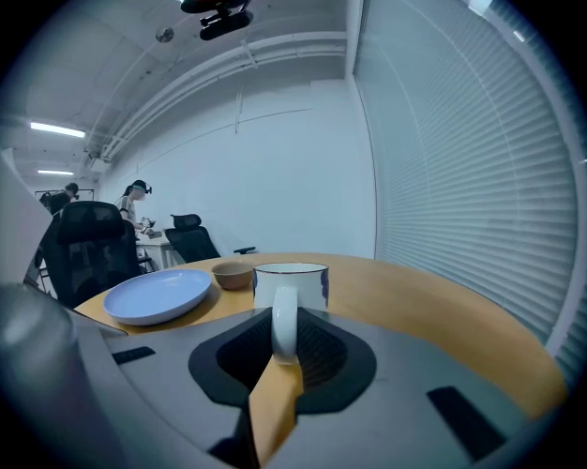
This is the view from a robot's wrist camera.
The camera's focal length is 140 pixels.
[request] How far away from the viewer does the spot at pixel (x=339, y=187) sit? No need to be exact. Tell me briefly.
[reply] Estimated at 4 feet.
[request] Compute the norm of the vector from the spot at pixel (x=412, y=307) to the spot at pixel (x=283, y=108). No need to be exact. Tell me briefly.
[reply] approx 6 feet
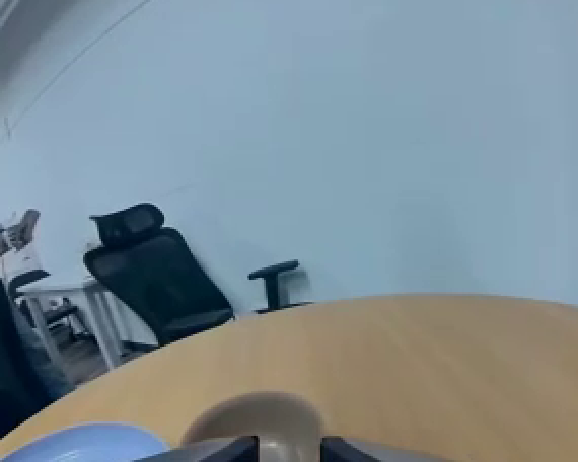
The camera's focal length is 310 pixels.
[request] How far away from the viewer does the spot at pixel (x=84, y=59) sit? No need to be exact. Tell me briefly.
[reply] Estimated at 6 feet.
[request] Compute the norm of the vector from the spot at pixel (x=475, y=193) to the spot at pixel (x=86, y=264). No need to be exact. Tell me briefly.
[reply] approx 5 feet
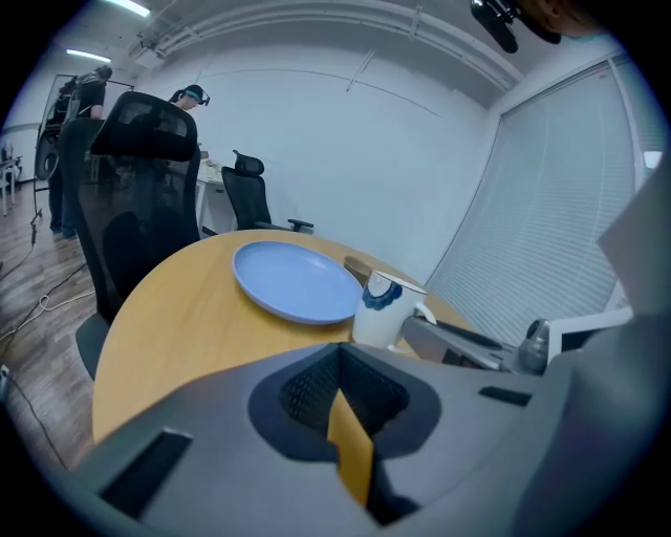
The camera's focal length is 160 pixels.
[request] How far away from the viewer does the spot at pixel (x=453, y=178) sit? No need to be exact. Tell me briefly.
[reply] Estimated at 4 feet.
[request] Compute the norm of the vector from the spot at pixel (x=343, y=195) to the spot at pixel (x=454, y=255). No need to be exact. Tell me briefly.
[reply] approx 3 feet
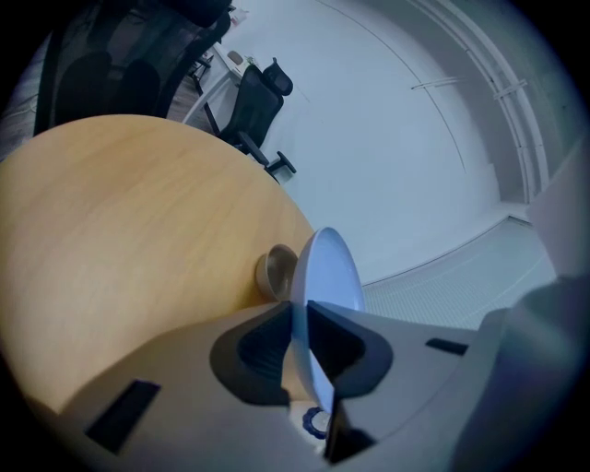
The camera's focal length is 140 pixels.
[request] How far away from the viewer does the spot at pixel (x=248, y=192) sit? No need to be exact. Tell me briefly.
[reply] Estimated at 1 foot.
[request] Compute the norm of the vector from the spot at pixel (x=189, y=167) to the spot at pixel (x=343, y=121). No need to be exact. Tell me briefly.
[reply] approx 4 feet
